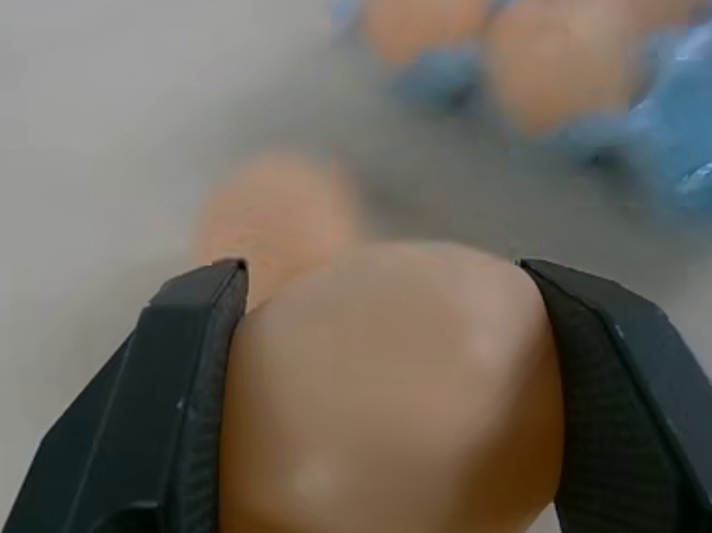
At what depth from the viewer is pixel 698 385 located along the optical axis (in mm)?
69

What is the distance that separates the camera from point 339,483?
75 mm

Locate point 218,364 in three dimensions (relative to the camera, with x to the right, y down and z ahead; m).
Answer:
(-0.015, 0.011, 0.080)

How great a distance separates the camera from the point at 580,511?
7.9 cm

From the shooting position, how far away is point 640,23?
0.214m

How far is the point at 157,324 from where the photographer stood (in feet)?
0.252

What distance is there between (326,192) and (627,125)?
0.078 m

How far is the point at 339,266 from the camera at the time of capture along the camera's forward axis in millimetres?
92

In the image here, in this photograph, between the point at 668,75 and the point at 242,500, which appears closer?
the point at 242,500

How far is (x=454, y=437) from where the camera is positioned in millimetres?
78

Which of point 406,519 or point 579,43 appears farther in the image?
point 579,43

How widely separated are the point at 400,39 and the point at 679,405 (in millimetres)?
161

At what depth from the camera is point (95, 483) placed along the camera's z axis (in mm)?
62

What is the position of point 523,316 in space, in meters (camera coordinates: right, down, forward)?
(0.019, 0.006, 0.087)

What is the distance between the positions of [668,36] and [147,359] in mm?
188

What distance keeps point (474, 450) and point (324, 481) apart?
0.053ft

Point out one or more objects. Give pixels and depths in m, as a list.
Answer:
- tan egg [387, 433]: 0.077 m

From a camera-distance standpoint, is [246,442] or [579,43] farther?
[579,43]
